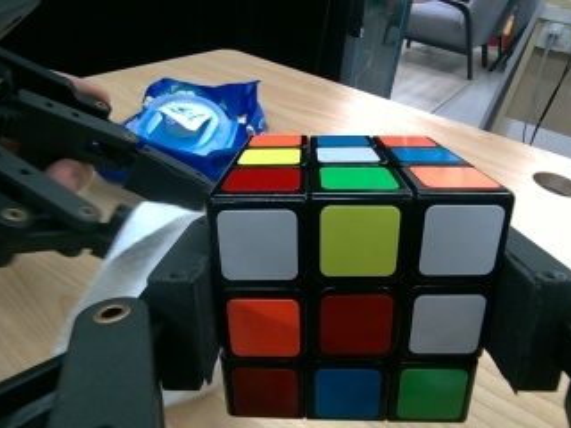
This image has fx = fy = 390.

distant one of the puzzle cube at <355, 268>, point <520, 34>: Point <520, 34>.
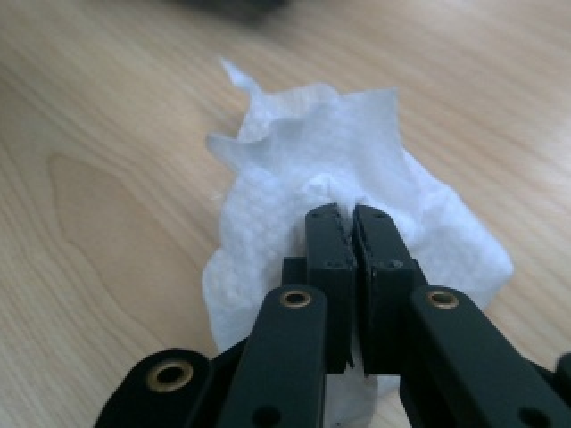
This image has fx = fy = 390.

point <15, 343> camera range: 104 millimeters.
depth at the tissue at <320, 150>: 111 millimeters.
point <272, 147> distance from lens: 112 millimeters.
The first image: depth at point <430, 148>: 89 millimeters.
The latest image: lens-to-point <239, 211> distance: 100 millimeters.
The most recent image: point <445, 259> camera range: 96 millimeters.
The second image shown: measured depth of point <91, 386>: 99 millimeters.
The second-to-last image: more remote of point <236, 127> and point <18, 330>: Point <236, 127>.
